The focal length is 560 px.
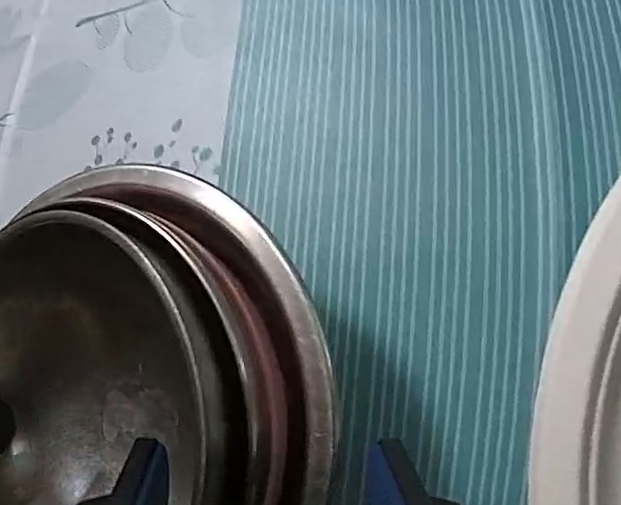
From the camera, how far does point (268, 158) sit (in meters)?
0.199

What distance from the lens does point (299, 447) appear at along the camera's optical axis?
11.5 centimetres

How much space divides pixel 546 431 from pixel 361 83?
0.131 m

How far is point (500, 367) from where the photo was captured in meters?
0.156

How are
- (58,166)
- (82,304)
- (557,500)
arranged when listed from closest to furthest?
(557,500) → (82,304) → (58,166)

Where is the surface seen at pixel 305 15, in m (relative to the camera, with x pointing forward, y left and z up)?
(0.208, 0.001, 0.095)

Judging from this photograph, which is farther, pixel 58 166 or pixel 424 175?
pixel 58 166

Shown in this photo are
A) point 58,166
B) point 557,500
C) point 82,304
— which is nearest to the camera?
point 557,500

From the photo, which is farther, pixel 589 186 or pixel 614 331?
pixel 589 186

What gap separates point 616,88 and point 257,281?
136mm

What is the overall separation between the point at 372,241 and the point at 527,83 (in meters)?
0.077

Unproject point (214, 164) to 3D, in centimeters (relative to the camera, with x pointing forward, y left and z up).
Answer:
(20.7, 3.6, 3.4)

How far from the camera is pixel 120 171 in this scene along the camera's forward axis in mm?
153

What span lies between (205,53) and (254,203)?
2.97 inches

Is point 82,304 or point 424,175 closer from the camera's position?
point 82,304

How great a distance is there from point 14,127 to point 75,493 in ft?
0.670

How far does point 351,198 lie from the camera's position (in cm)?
18.4

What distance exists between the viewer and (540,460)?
5.10 inches

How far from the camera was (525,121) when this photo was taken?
17.0cm

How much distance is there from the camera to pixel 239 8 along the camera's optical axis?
0.725ft

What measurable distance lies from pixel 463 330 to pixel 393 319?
22 mm

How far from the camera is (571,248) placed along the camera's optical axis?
0.511 feet

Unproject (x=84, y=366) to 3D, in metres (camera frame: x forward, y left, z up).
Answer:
(0.146, 0.064, -0.032)
